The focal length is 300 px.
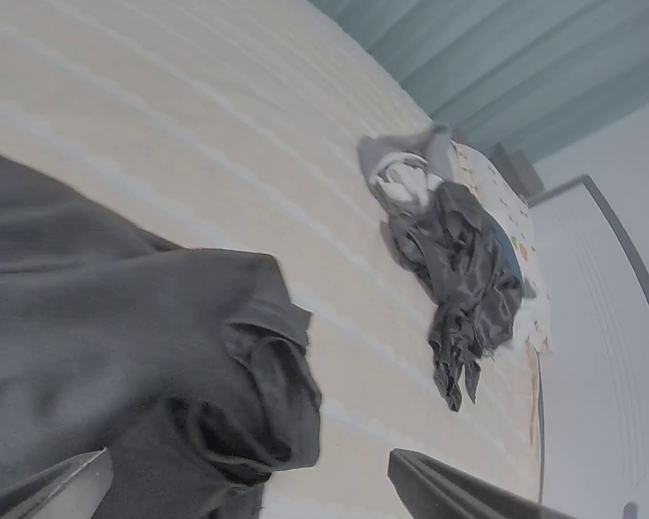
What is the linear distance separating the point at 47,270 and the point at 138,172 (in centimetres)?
9.9

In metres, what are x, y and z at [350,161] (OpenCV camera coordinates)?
(0.038, -0.132, 0.412)

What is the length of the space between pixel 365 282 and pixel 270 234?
4.63 inches

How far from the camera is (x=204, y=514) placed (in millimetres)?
107

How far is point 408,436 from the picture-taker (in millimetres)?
269

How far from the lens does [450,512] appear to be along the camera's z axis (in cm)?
5.6

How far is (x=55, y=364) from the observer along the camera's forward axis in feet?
0.290

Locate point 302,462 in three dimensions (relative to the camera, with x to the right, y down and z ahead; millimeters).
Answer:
(-8, 119, 154)

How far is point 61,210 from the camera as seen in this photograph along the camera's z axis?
0.110m

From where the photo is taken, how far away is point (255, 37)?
0.424m

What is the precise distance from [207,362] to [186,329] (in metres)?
0.021

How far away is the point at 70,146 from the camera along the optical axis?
0.148m

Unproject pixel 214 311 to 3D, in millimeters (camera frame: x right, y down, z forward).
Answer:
(-59, 28, 155)

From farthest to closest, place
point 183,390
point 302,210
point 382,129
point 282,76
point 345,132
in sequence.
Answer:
point 382,129
point 345,132
point 282,76
point 302,210
point 183,390

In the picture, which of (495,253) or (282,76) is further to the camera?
(495,253)

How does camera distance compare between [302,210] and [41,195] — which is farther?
[302,210]

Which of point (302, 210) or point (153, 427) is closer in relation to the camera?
point (153, 427)

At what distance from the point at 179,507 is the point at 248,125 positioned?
0.317 m

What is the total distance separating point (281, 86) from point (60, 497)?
0.453 metres

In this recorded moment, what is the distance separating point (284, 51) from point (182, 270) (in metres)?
0.482

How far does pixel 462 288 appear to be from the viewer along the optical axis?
43.8 cm

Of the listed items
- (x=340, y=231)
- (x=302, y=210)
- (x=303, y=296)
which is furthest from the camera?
(x=340, y=231)

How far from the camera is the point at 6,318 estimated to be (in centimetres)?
8.0
